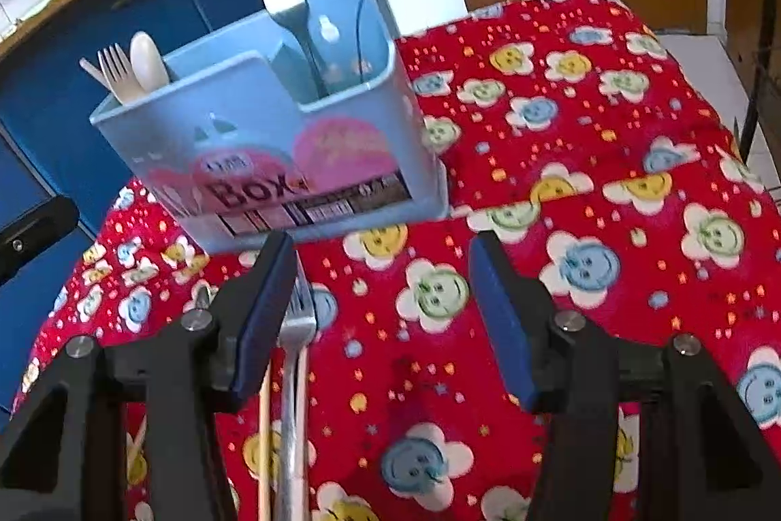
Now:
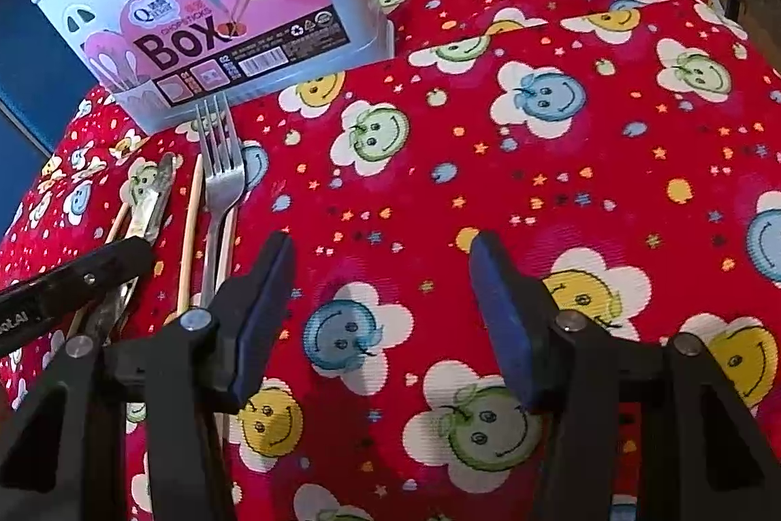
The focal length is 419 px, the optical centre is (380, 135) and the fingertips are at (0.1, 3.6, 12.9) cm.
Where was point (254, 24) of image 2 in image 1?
[325, 183]
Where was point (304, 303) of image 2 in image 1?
[380, 438]
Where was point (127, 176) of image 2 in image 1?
[190, 296]
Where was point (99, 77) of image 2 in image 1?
[159, 197]
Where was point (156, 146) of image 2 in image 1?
[220, 271]
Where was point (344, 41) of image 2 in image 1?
[406, 198]
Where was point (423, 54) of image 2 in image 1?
[480, 217]
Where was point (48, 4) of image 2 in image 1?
[109, 130]
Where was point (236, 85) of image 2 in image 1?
[301, 227]
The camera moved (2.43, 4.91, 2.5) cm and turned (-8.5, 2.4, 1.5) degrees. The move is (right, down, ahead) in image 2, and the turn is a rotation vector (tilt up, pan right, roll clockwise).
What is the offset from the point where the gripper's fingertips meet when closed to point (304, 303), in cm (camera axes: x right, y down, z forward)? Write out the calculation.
In image 1: (380, 438)
Lens distortion: too large to triangulate
Depth ≈ 14.3 cm
Right of the camera ≈ -2.8 cm
Down from the camera ≈ 6.2 cm
Offset = (right, down, depth) - fingertips = (-2.8, 6.2, 14.3) - (0.1, 3.6, 12.9) = (-2.9, 2.6, 1.4) cm
If I closed now, would that point be between the fingertips? no
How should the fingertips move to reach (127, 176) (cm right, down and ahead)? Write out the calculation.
In image 1: (190, 296)
Lens distortion: too large to triangulate
Depth ≈ 22.9 cm
Right of the camera ≈ -16.0 cm
Down from the camera ≈ 2.6 cm
Offset = (right, down, depth) - fingertips = (-16.0, 2.6, 22.9) - (0.1, 3.6, 12.9) = (-16.1, -1.0, 10.0) cm
If I closed now, would that point be between the fingertips? no
